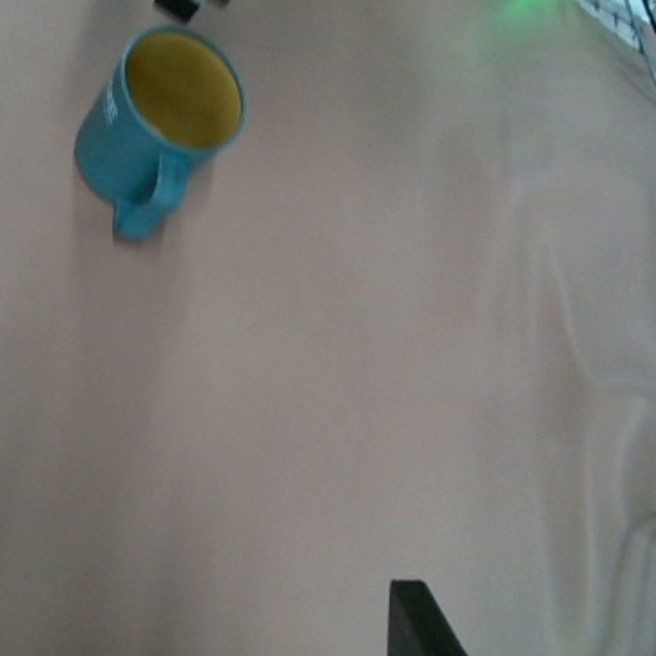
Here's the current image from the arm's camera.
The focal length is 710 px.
From the wrist cam's viewpoint, getting the tool on the cup means going up.
The fingertips would draw even with the cup after a forward move of 0.30 metres.
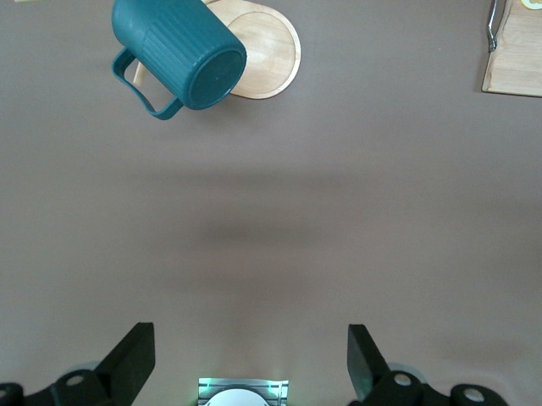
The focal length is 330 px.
From the wrist cam's viewpoint, getting the tool on the cup means going up.
The fingertips would draw even with the cup after a forward move of 0.12 metres.
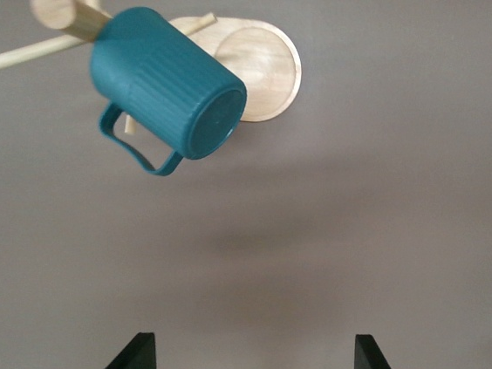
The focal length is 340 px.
From the wrist cam's viewpoint, getting the tool on the cup means going up.
The fingertips would draw even with the cup after a forward move of 0.09 metres.
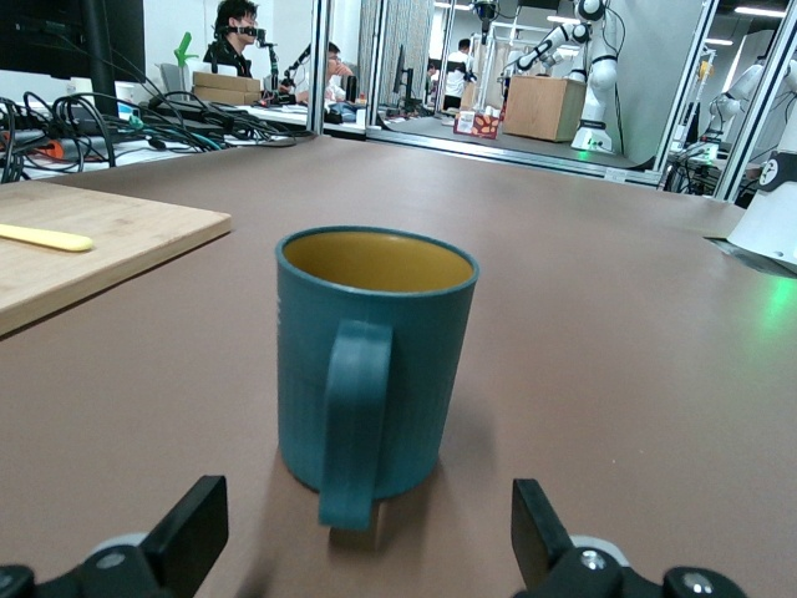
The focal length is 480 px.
From the wrist cam's viewpoint, getting the tool on the cup at (375,299) means going up.
